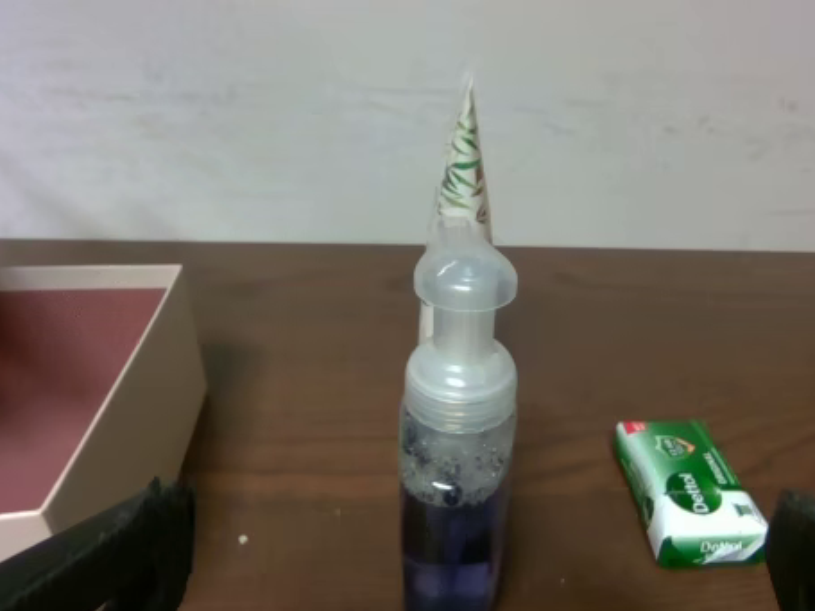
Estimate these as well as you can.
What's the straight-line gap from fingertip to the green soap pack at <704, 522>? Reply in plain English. The gap is 22.6 cm.
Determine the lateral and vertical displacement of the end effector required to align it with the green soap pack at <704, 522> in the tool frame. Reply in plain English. It's 10.9 cm to the right and 13.5 cm down in the gripper's frame.
